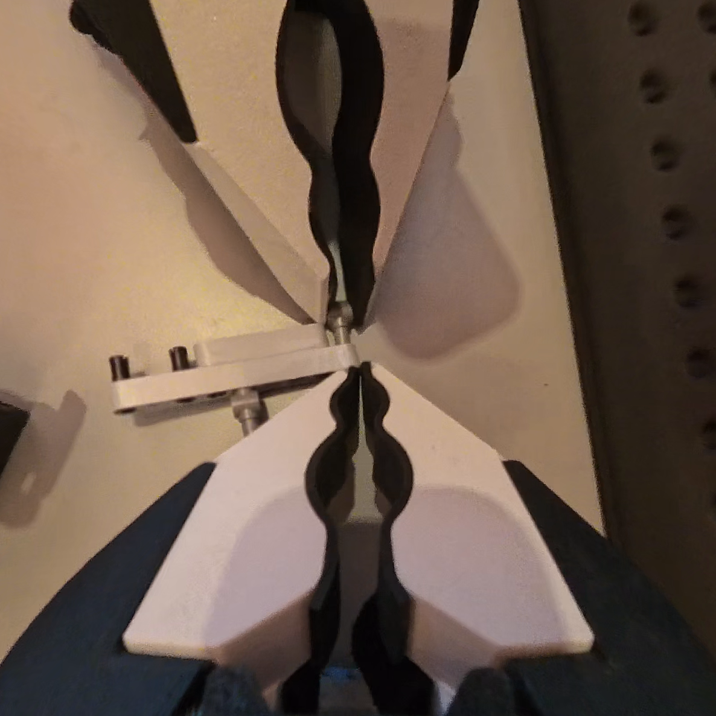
Which would the camera see as farther away: point (264, 26) or point (517, 623)?
point (264, 26)
From this vantage point, how far off is point (339, 300)?
15 cm
Say the depth of point (465, 62).
18 cm
From the camera's point of view, which is nearer: point (217, 354) or point (495, 226)?
point (217, 354)
Length of the straight line joining point (495, 226) and point (115, 251)?
12 cm
Tell me the distance from the camera to point (115, 251).
16 cm
